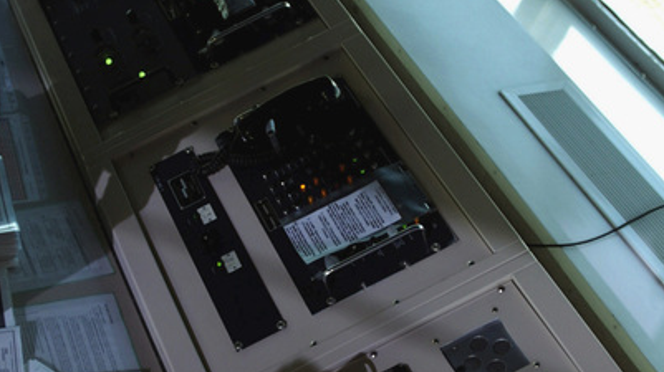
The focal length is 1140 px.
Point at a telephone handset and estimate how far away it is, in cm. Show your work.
Location: (298, 119)
Opposite edges: (230, 143), (355, 103)
Size in the image = √((355 - 230)² + (143 - 103)²) = 131 px
Actual size ≈ 22.3 cm
Depth = focal length × actual size / size in the image = 1140 × 22.3 / 131 = 194.1 cm
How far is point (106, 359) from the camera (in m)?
1.817
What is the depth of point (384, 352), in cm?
173.3
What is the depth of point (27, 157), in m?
2.133
